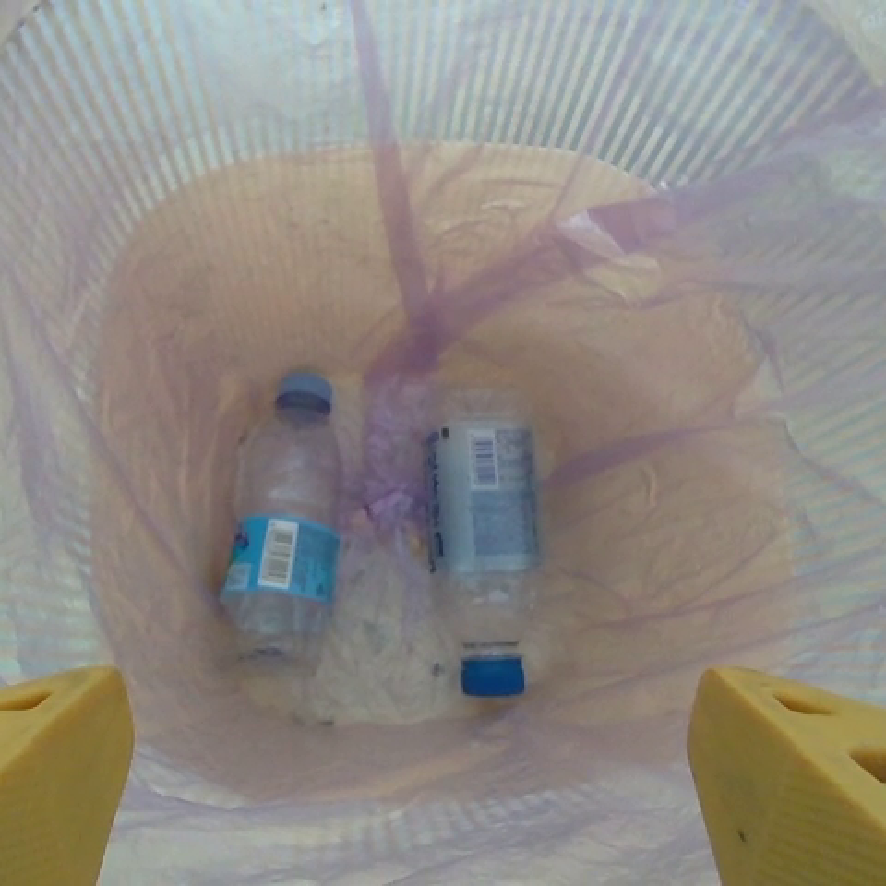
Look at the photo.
jaw tips to the bottle at (281, 582) forward along the gripper's pointing direction: 20 cm
sideways move to the bottle at (281, 582): Left: 6 cm
